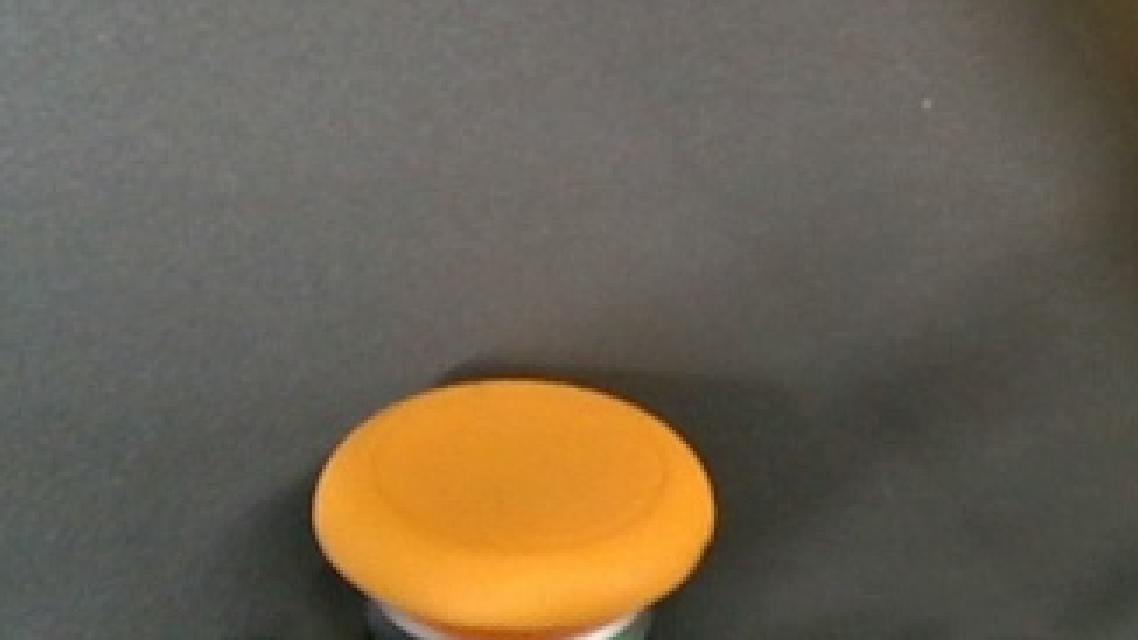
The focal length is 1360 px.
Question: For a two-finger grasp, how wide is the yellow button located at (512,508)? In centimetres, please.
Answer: I'd put it at 3.8 cm.

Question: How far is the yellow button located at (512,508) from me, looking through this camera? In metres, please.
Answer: I'd say 0.126 m.

